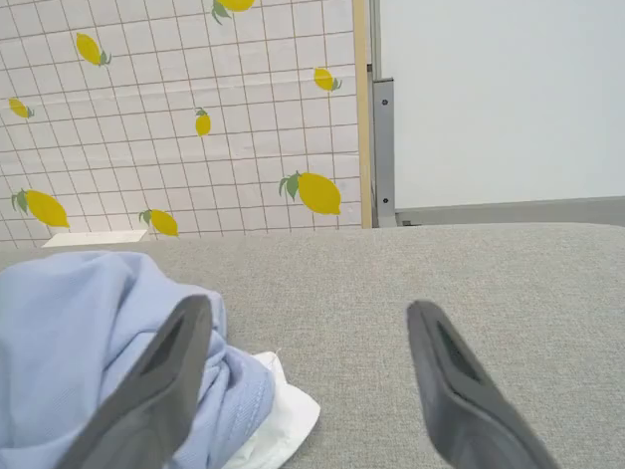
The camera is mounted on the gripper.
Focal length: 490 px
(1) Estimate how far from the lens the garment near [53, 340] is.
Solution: 220 mm
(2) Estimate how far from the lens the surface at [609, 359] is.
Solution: 295 mm
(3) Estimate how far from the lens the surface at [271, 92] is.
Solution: 895 mm
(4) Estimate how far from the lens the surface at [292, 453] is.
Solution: 241 mm
